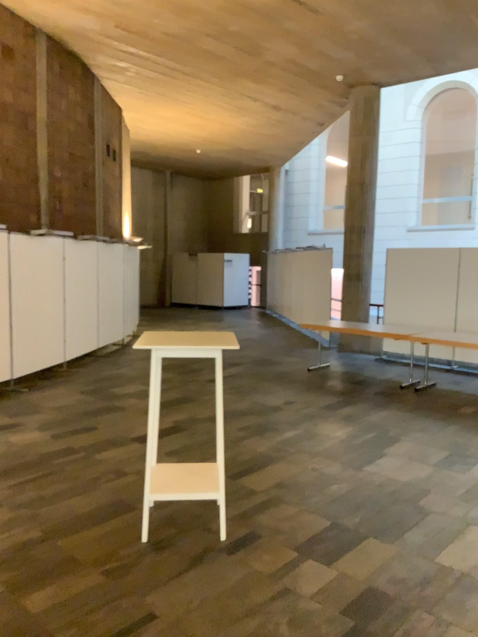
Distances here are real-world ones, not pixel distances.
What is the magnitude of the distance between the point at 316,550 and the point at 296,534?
0.19 m

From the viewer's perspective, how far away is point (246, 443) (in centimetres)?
477

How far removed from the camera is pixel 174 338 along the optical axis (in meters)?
3.19

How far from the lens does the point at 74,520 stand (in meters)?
3.35

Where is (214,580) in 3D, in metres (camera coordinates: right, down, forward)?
(-0.12, 1.39, 2.76)

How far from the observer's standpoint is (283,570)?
2.86m

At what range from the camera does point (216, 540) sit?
3.14 m

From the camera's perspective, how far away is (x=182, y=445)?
178 inches

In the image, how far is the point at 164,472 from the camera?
338 cm

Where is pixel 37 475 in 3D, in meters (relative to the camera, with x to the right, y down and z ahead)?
(-1.50, 1.23, 4.00)

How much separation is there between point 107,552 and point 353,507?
163 cm

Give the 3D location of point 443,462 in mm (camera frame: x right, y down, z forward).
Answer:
(1688, 1246, 4395)

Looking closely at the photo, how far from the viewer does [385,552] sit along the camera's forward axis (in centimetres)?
306

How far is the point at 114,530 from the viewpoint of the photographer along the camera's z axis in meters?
3.23

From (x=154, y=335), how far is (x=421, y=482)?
2.35 metres
